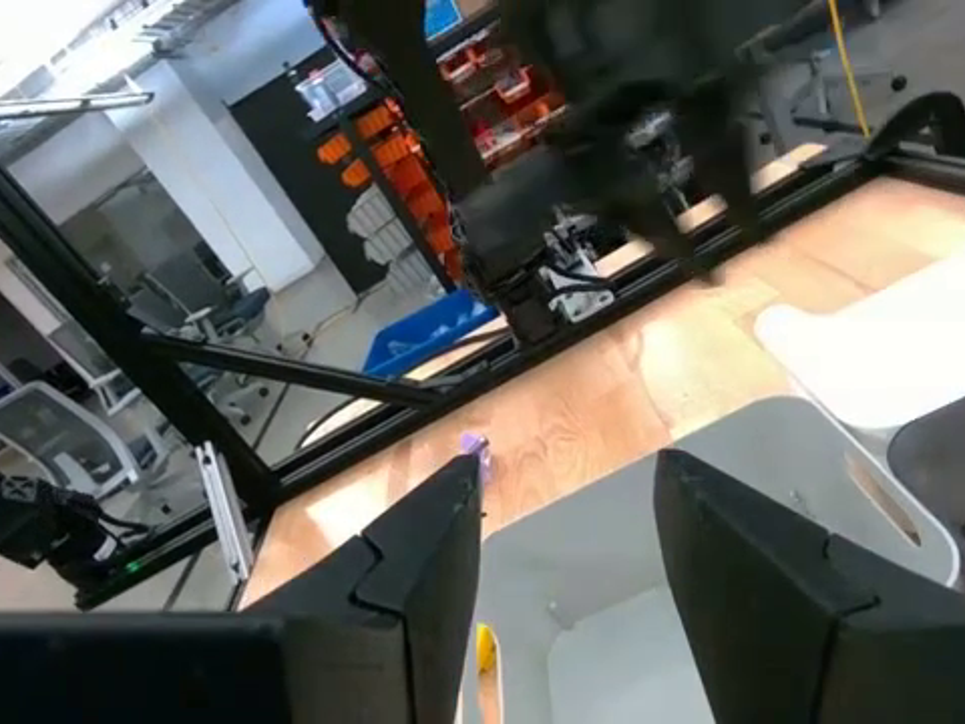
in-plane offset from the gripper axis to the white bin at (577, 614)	right 1.2 inches, down 8.2 inches
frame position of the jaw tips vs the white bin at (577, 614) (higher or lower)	higher
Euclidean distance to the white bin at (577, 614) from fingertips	11.4 inches
